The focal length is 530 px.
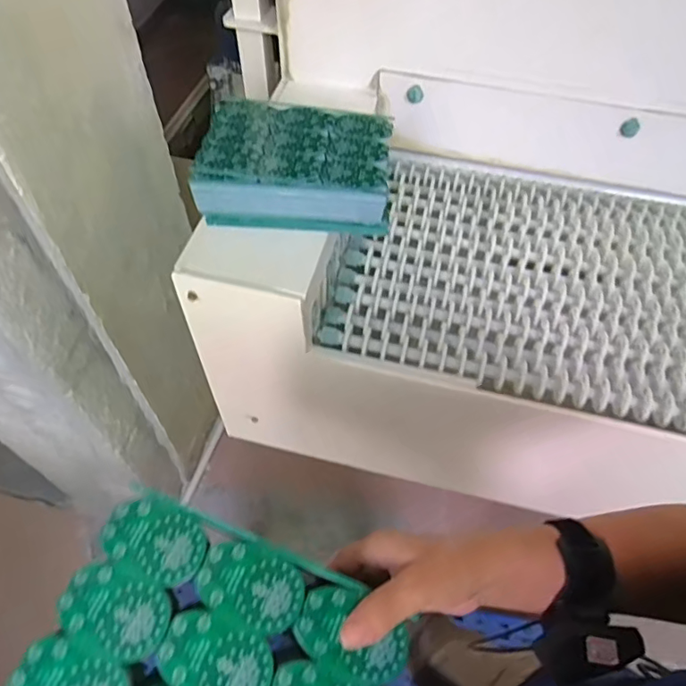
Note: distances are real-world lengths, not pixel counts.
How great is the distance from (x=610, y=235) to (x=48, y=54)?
793 mm

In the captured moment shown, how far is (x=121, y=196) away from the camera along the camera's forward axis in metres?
0.866

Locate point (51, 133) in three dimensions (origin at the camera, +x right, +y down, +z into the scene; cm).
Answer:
(-37.7, -27.1, 68.3)

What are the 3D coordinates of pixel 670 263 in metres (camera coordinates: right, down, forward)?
(0.460, -0.111, 0.742)

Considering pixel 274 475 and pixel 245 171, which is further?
pixel 274 475

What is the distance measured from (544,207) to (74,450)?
3.269 feet

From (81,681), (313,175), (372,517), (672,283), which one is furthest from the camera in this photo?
(372,517)

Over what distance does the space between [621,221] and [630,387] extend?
300 millimetres

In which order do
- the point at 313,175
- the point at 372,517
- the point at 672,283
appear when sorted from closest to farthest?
the point at 313,175 < the point at 672,283 < the point at 372,517

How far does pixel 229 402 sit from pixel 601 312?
54.6 centimetres

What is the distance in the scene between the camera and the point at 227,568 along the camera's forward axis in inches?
13.54

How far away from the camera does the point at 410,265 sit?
73.5cm

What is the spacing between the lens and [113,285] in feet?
3.034

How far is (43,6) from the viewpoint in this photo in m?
0.634

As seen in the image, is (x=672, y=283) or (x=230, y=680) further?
(x=672, y=283)

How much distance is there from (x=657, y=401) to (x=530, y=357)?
15.1cm

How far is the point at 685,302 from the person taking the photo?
0.698 metres

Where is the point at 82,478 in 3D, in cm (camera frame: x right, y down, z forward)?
(-63.4, 33.0, 128.5)

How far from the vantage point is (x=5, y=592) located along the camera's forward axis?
5.314 ft

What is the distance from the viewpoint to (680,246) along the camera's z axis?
2.507 feet

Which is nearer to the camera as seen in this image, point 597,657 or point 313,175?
point 597,657

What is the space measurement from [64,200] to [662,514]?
77.2 cm

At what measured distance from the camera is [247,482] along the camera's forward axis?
1.450 m
